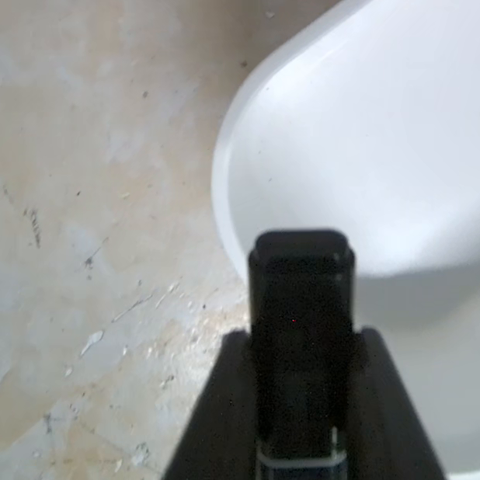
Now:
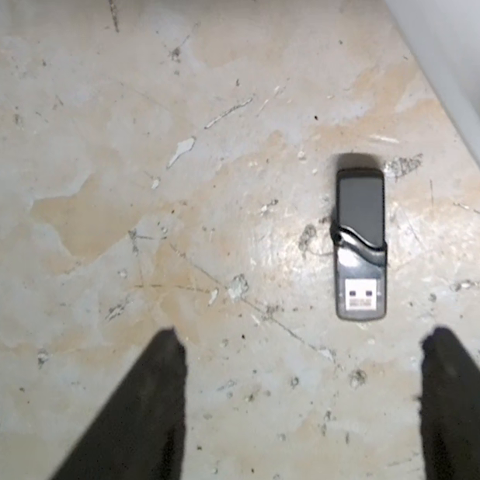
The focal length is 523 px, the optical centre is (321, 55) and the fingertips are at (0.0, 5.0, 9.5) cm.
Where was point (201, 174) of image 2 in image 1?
[109, 360]
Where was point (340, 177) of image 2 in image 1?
[224, 355]
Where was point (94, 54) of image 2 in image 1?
[17, 267]
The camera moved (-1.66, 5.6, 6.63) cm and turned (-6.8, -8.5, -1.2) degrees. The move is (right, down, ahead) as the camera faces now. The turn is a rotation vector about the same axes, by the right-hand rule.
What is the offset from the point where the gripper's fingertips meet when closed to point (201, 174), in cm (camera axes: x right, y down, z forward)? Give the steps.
Same point in image 1: (109, 360)
Lens distortion: small, but non-square pixels can throw off triangulation
Depth by eye ≈ 19.4 cm
Right of the camera ≈ -4.5 cm
Down from the camera ≈ 4.1 cm
From the fingertips = (right, down, depth) − fingertips = (-4.5, 4.1, 19.4) − (0.0, 5.0, 9.5) = (-4.5, -0.9, 9.9) cm
Would the fingertips close on that exact spot? no
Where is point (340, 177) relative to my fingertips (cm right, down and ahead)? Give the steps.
Same point in image 1: (224, 355)
Lens distortion: small, but non-square pixels can throw off triangulation
Depth by eye ≈ 18.5 cm
Right of the camera ≈ 0.7 cm
Down from the camera ≈ 4.0 cm
From the fingertips = (right, down, depth) − fingertips = (0.7, 4.0, 18.5) − (0.0, 5.0, 9.5) = (0.7, -1.0, 9.0) cm
Would the fingertips close on that exact spot? no
